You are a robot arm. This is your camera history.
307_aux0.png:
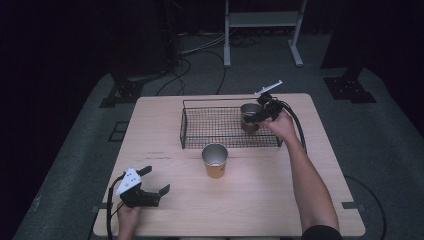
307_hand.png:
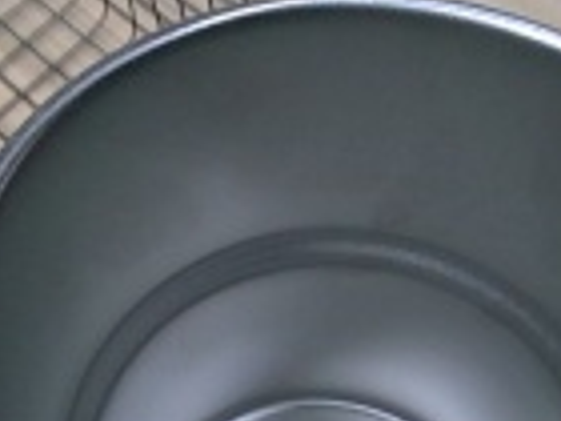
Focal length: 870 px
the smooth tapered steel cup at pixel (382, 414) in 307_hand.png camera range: 0.133 meters.
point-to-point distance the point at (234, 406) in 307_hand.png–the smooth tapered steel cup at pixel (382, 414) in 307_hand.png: 0.023 meters.
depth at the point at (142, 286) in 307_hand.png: 0.103 meters.
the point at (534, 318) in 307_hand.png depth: 0.108 meters.
